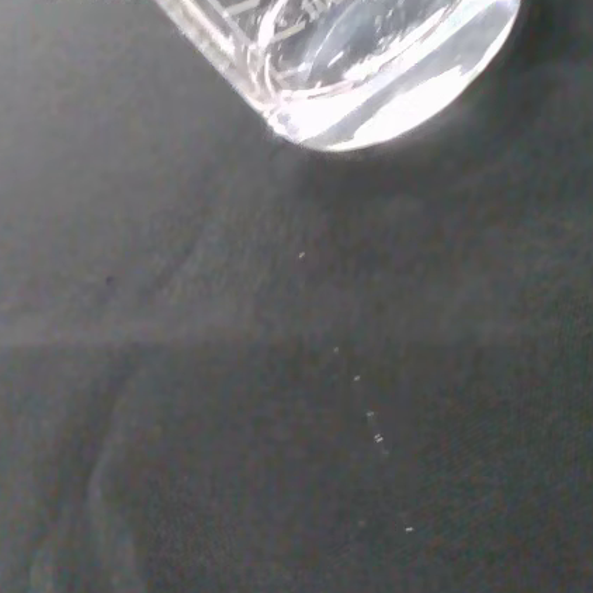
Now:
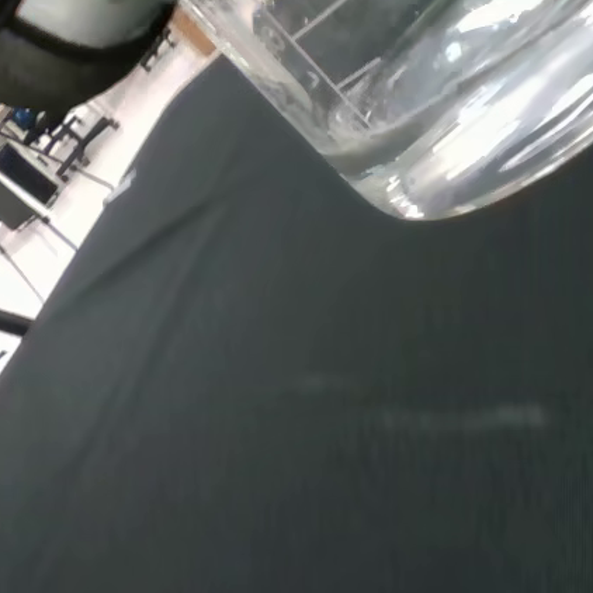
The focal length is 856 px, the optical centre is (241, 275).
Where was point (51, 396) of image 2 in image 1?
out of view
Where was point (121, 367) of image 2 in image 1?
out of view
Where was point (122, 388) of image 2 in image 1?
out of view
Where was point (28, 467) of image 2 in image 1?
out of view
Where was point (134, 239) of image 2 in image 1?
out of view
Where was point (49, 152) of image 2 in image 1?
out of view
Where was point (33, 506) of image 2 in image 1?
out of view
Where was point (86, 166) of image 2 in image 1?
out of view
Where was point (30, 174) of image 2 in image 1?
out of view
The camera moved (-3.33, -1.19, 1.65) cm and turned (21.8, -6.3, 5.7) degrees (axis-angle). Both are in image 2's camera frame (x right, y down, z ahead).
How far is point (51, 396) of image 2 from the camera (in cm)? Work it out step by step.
Same point in image 1: out of view, so can't triangulate
Depth ~ 51.6 cm
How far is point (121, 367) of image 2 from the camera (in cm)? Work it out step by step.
Same point in image 1: out of view, so can't triangulate
Depth ~ 45.7 cm
